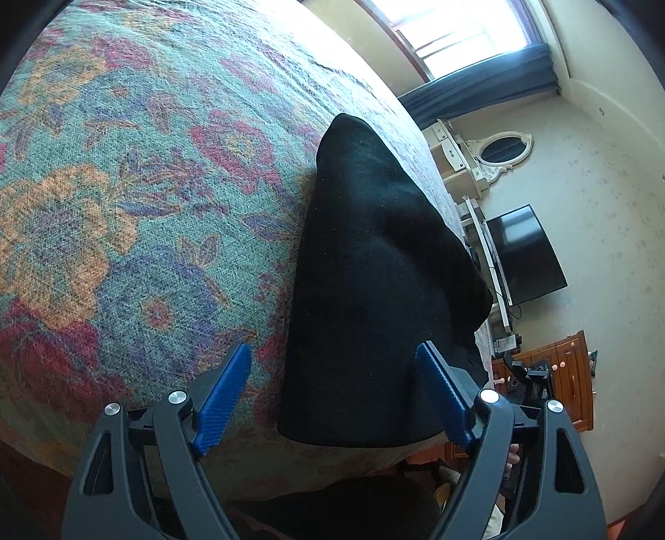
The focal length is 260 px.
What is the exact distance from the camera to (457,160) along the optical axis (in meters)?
2.227

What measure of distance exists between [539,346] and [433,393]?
214.7 cm

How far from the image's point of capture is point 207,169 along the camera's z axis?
0.120 meters

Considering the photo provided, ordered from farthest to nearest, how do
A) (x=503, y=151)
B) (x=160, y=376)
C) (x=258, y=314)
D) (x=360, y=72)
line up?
(x=503, y=151) → (x=360, y=72) → (x=258, y=314) → (x=160, y=376)

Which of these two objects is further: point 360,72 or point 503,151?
point 503,151

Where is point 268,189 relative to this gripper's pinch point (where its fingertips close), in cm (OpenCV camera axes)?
(-4.3, -9.2, 2.6)

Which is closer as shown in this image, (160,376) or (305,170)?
(160,376)

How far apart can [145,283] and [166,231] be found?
26 millimetres

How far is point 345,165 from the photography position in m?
0.161

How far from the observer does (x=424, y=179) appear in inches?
26.58

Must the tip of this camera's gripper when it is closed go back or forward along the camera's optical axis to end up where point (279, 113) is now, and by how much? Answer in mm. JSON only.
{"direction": "forward", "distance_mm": 67}

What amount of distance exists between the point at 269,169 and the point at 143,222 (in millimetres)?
101

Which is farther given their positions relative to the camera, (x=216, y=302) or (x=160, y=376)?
(x=216, y=302)

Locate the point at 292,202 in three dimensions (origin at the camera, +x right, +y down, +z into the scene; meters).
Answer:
(-0.029, -0.053, 0.172)

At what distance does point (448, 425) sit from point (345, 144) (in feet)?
0.615

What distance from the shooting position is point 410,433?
0.102 metres

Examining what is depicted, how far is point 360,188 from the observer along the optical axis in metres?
0.154

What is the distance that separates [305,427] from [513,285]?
206.3 cm

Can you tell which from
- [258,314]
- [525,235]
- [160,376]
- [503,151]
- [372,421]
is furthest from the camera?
[503,151]

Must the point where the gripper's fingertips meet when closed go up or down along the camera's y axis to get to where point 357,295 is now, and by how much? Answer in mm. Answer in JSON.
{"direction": "up", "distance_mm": 26}

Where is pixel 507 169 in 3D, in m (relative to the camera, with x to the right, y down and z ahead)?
(2.033, -1.259, 2.248)

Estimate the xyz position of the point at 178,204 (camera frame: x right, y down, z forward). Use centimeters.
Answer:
(-7.5, -3.5, 10.1)

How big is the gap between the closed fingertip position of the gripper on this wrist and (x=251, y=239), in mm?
71

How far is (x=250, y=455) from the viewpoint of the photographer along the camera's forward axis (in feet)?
0.316

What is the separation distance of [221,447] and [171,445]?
0.050 metres

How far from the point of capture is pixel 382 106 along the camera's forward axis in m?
0.689

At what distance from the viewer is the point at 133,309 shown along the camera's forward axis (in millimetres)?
72
